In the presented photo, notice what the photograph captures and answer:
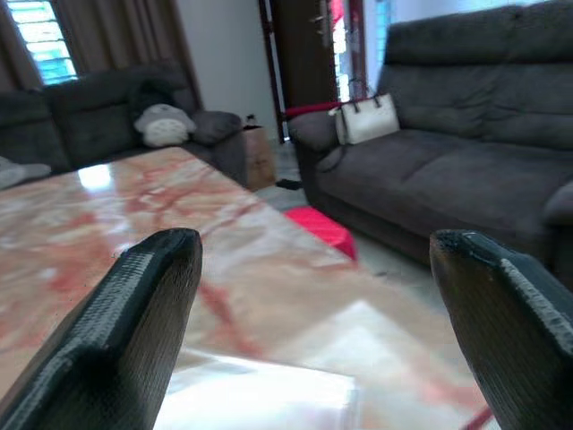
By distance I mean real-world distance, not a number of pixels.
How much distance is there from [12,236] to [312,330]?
504mm

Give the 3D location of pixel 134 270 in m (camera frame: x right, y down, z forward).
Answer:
(-0.030, 0.011, 0.070)

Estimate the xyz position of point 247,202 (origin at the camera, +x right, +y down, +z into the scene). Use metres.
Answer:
(-0.061, -0.018, 0.539)

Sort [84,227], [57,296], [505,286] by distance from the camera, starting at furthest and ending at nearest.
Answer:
[84,227] → [57,296] → [505,286]

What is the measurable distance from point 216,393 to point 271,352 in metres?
0.049

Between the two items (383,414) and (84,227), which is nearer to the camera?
(383,414)

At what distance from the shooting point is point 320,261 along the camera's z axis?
0.377 m

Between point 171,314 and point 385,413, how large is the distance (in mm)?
195

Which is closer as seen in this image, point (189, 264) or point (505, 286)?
point (505, 286)

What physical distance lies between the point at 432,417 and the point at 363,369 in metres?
0.052

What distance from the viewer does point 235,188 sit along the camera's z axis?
59.5cm

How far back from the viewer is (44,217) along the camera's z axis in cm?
59.7

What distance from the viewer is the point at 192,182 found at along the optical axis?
0.657 meters

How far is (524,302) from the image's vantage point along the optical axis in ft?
0.209

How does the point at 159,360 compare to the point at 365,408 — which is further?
the point at 365,408

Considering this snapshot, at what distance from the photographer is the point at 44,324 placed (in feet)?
1.119

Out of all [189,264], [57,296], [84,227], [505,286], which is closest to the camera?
[505,286]

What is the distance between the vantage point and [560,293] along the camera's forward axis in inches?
2.50

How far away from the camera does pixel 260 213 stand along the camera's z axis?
498 millimetres

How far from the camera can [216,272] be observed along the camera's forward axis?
15.04 inches

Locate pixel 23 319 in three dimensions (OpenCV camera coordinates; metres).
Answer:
(-0.259, 0.102, 0.353)

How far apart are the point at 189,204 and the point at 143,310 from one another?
1.686ft

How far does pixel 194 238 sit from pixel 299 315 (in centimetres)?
22.9
